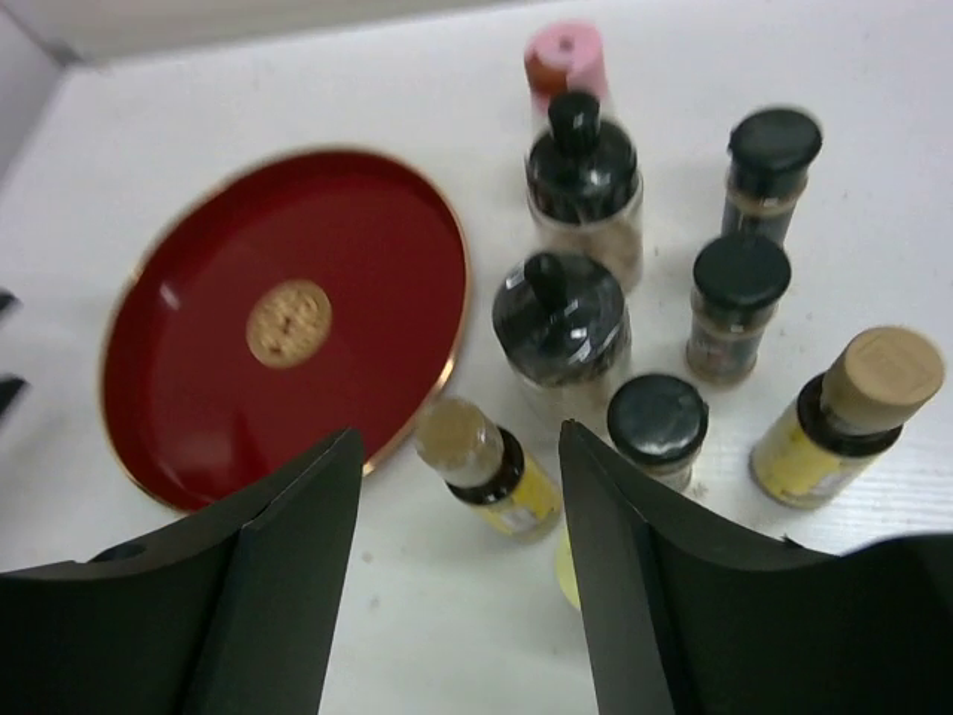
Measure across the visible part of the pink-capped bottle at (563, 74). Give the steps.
True size: about 4.4 cm
Edge pixels: (529, 80), (604, 69)
Apparent size = sqrt((604 - 529)^2 + (80 - 69)^2) = 76 px
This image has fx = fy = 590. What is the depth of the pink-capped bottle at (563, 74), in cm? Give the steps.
Depth = focal length * true size / apparent size = 590 * 4.4 / 76 = 34.2 cm
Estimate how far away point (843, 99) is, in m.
0.399
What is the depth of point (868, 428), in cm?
19.8
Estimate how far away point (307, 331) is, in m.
0.438
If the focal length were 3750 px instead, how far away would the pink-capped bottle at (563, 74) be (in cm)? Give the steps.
Depth = focal length * true size / apparent size = 3750 * 4.4 / 76 = 217.1 cm
